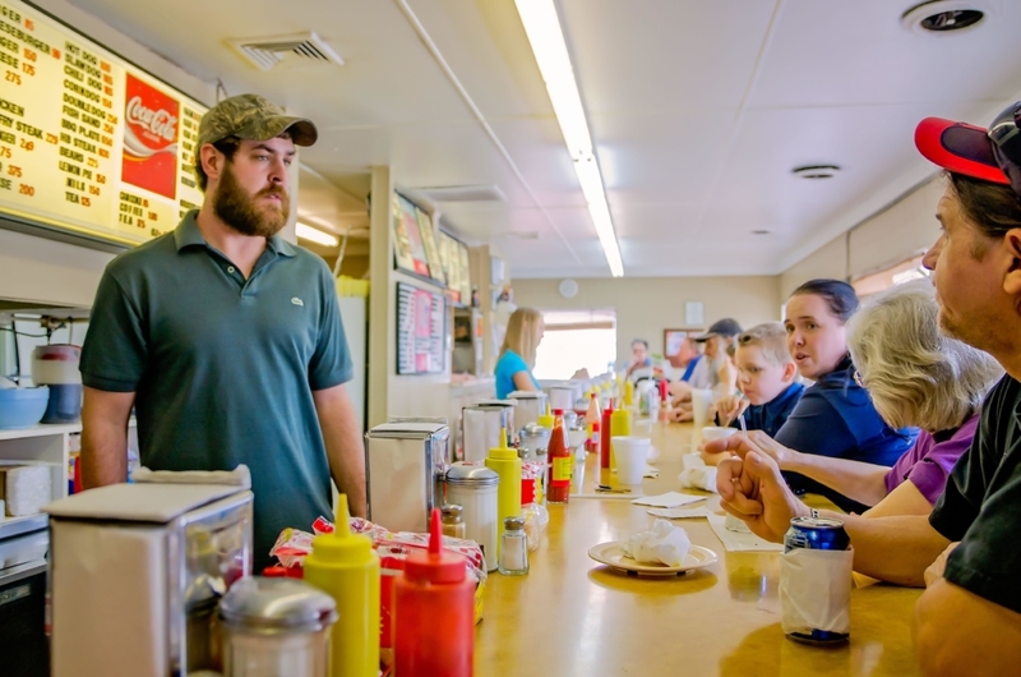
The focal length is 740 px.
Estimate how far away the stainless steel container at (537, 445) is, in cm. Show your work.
Opposite edges: (535, 422), (535, 461)
Physical size ≈ 12.2 cm
Apparent size = 461 - 422 = 39 px
Depth = focal length · physical size / apparent size = 740 · 12.2 / 39 = 231.5 cm
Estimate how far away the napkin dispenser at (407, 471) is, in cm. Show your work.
Opposite edges: (408, 422), (409, 531)
Physical size ≈ 20.3 cm
Apparent size = √((409 - 408)² + (531 - 422)²) = 109 px
Depth = focal length · physical size / apparent size = 740 · 20.3 / 109 = 137.8 cm
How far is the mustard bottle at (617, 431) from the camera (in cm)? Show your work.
Opposite edges: (616, 409), (616, 470)
Physical size ≈ 26.1 cm
Apparent size = 470 - 409 = 61 px
Depth = focal length · physical size / apparent size = 740 · 26.1 / 61 = 316.6 cm
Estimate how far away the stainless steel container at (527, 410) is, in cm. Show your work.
Opposite edges: (516, 390), (516, 430)
Physical size ≈ 16.2 cm
Apparent size = 430 - 390 = 40 px
Depth = focal length · physical size / apparent size = 740 · 16.2 / 40 = 299.7 cm
